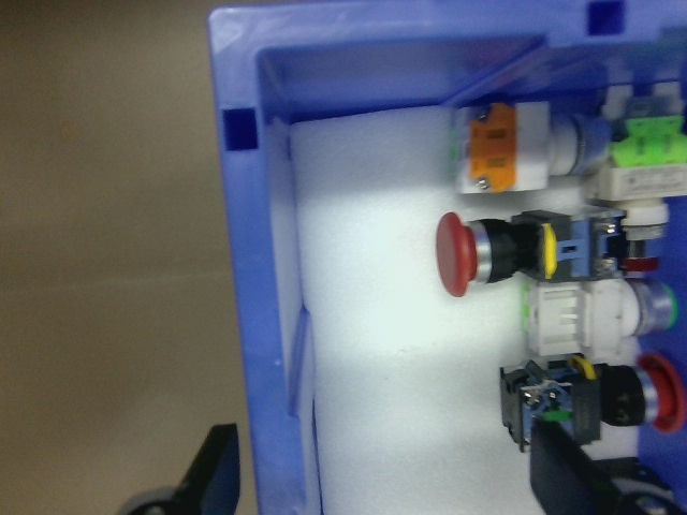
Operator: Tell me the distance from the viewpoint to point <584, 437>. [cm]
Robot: That's 22.7 cm.
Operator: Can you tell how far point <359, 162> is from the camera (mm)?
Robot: The depth is 243 mm.
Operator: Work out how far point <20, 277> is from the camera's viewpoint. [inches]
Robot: Its depth is about 9.6 in.
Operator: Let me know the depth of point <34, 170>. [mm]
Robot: Its depth is about 238 mm.
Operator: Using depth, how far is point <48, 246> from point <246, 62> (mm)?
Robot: The distance is about 182 mm.
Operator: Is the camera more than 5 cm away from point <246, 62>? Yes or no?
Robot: Yes
